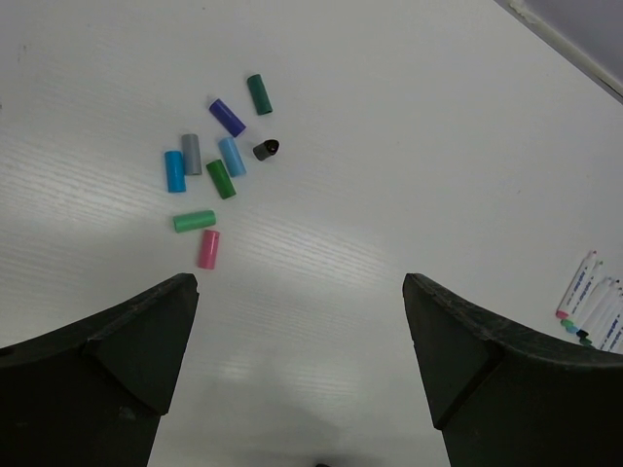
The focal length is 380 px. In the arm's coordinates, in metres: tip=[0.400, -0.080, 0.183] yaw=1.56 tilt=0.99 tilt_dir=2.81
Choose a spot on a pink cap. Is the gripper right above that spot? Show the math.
Pink cap: pixel (210, 235)
Spot straight below the gripper: (216, 266)
Gap right in the image ≈ -0.005 m
Gap up in the image ≈ 0.024 m
Image right, in the arm's axes = (cos(yaw), sin(yaw)) = (cos(1.56), sin(1.56)) = (0.011, 1.000)
Image up, in the arm's axes = (-sin(yaw), cos(yaw)) = (-1.000, 0.011)
Move = gap right · image right + gap up · image up = -0.005 · (0.011, 1.000) + 0.024 · (-1.000, 0.011) = (-0.024, -0.005) m
Target = tip + move = (0.400, -0.080) + (-0.024, -0.005) = (0.376, -0.085) m
Distance to move = √((-0.024)² + (-0.005)²) = 0.025 m
Lined up (within 0.02 m)? 0.025 ≥ 0.02, so no
